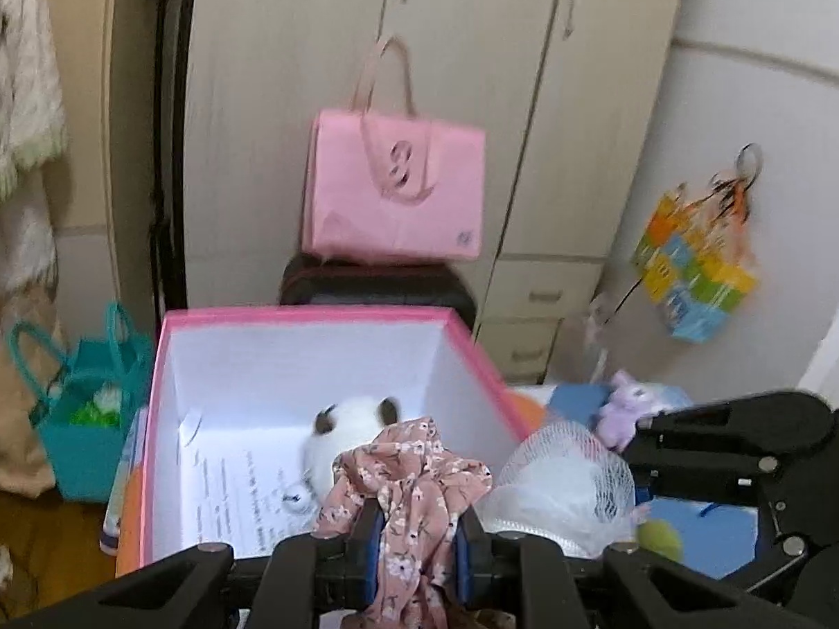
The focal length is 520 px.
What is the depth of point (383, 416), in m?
0.324
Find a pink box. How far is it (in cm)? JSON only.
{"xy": [243, 380], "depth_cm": 35.6}
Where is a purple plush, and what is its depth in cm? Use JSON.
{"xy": [632, 402], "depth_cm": 46.1}
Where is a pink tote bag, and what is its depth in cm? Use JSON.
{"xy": [393, 190], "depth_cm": 86.0}
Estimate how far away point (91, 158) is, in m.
0.814
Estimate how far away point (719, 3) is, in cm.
76.5
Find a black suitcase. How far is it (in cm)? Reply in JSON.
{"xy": [309, 280], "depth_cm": 88.1}
